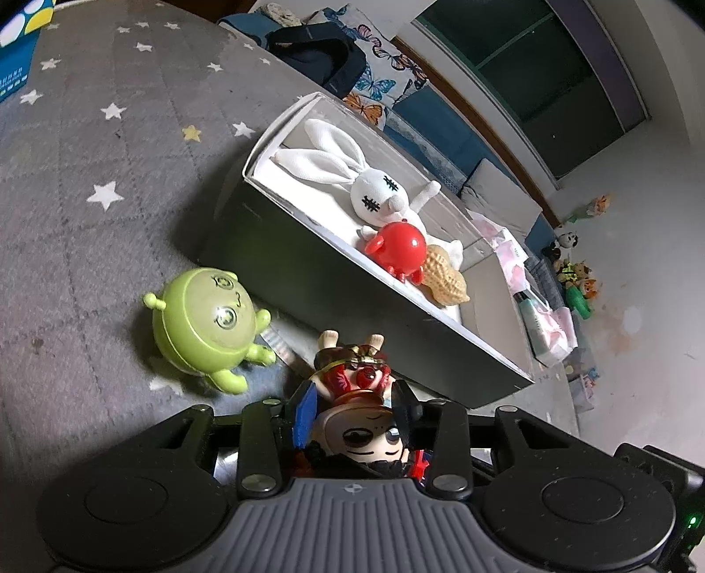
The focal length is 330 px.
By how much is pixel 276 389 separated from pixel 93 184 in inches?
6.99

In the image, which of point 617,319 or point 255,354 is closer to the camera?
point 255,354

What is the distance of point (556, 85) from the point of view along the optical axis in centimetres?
189.9

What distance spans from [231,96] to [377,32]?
1536mm

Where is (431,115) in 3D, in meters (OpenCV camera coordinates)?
(0.440, -1.121, 1.610)

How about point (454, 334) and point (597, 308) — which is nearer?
point (454, 334)

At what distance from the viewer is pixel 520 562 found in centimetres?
3.6

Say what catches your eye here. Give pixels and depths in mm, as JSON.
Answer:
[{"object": "grey star-patterned cloth", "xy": [88, 176], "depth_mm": 145}, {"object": "round green plastic alien toy", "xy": [207, 324], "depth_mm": 121}, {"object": "red round plastic critter", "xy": [399, 249], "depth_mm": 269}, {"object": "white plush rabbit", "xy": [361, 176], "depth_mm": 289}, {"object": "tan peanut-shaped toy", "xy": [445, 282], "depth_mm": 318}, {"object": "long grey cardboard box", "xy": [309, 273], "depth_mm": 174}]

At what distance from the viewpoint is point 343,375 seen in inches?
6.16

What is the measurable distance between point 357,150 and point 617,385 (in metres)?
2.232

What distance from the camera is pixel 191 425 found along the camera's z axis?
0.268 feet

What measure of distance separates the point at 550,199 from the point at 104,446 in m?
3.389

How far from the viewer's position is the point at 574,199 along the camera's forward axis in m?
2.369

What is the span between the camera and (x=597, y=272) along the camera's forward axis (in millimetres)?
1981

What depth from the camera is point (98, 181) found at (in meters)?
0.149

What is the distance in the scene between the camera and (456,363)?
23.2cm

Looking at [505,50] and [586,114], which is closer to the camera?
[505,50]

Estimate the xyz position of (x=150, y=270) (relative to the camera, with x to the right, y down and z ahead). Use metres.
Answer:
(-0.115, -0.023, 0.158)
